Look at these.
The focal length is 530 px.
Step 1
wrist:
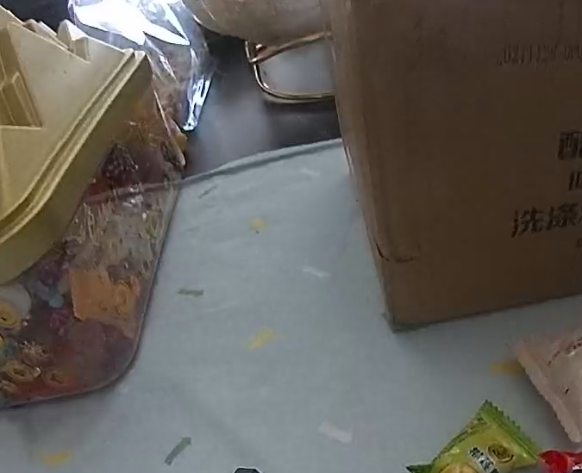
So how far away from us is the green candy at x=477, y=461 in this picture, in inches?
6.3
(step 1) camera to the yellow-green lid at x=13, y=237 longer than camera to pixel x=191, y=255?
no
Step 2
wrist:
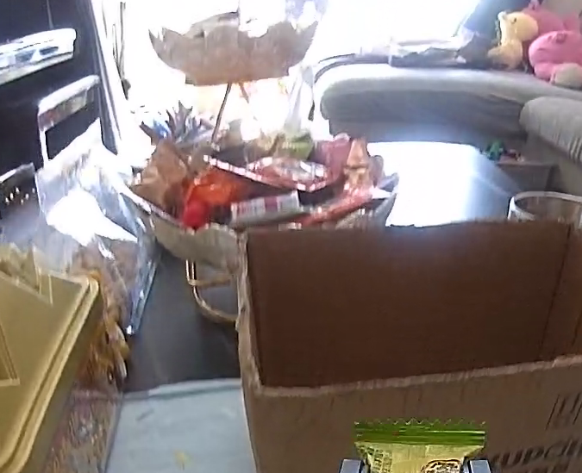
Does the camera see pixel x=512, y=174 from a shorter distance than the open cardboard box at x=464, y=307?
no
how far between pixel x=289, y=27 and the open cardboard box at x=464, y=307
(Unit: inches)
13.3
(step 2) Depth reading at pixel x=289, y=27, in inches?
20.4
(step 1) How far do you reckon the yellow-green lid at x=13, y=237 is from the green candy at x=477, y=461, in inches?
7.5
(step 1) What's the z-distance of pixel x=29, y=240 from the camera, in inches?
7.7
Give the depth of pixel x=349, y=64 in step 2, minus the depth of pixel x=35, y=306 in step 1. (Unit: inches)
76.6
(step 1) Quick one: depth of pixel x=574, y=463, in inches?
5.9
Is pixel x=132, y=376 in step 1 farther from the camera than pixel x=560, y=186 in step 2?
no
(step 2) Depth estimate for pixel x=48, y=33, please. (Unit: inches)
76.8
